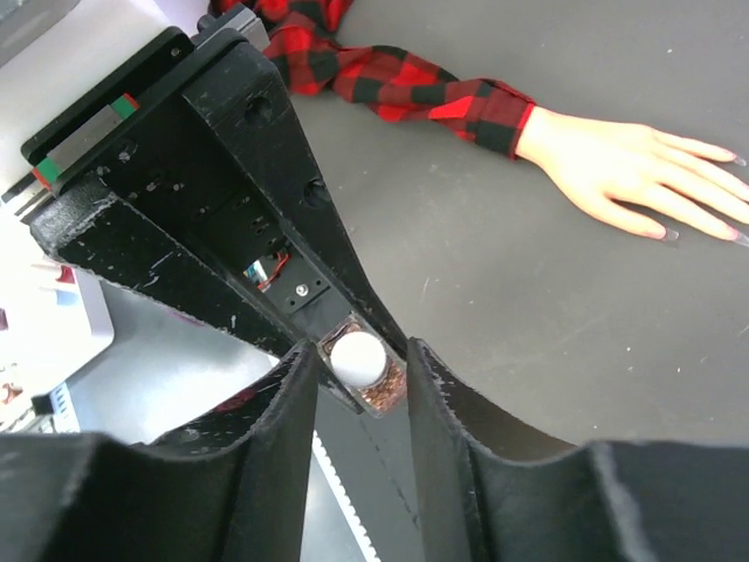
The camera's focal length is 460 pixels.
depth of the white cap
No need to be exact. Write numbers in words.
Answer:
thirteen centimetres
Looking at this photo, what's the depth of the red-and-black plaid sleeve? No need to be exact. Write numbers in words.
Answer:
forty-seven centimetres
